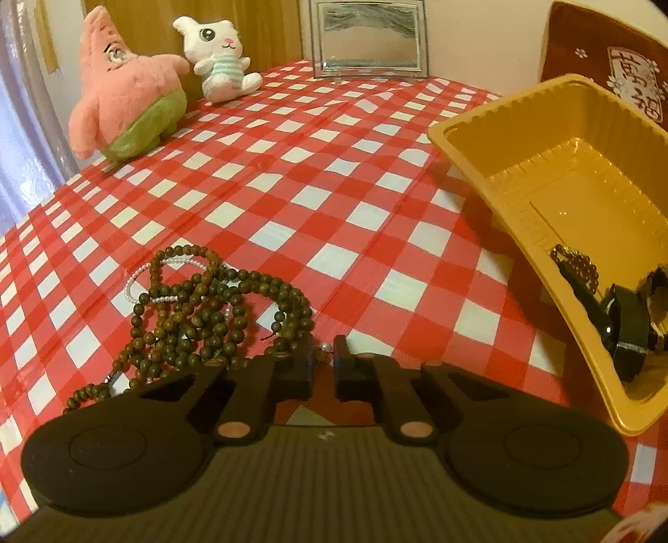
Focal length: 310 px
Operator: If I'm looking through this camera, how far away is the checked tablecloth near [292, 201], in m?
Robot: 0.268 metres
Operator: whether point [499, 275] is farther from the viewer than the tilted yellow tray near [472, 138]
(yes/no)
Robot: no
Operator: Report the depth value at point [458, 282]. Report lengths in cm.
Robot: 19.9 centimetres
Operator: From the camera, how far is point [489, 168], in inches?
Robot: 10.2 inches
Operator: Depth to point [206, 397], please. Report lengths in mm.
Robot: 74 millimetres
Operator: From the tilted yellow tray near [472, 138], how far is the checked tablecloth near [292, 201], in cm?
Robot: 17.3 centimetres
